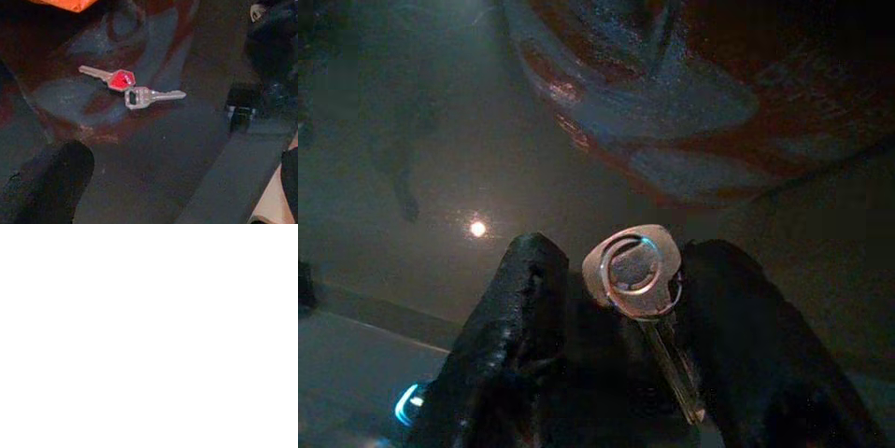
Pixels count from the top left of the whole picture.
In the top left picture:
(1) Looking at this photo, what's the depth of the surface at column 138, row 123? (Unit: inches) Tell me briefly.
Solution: The depth is 9.1 inches.
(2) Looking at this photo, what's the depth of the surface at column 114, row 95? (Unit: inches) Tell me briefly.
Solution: The depth is 9.6 inches.
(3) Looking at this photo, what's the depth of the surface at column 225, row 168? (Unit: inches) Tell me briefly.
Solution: The depth is 8.4 inches.
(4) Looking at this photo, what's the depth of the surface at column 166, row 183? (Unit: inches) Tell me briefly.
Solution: The depth is 8.3 inches.
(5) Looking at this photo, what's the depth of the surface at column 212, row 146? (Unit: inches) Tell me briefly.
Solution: The depth is 8.8 inches.
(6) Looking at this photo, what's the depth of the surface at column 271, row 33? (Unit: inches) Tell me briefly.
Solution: The depth is 10.1 inches.
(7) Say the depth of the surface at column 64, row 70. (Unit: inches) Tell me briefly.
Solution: Somewhere near 10.3 inches.
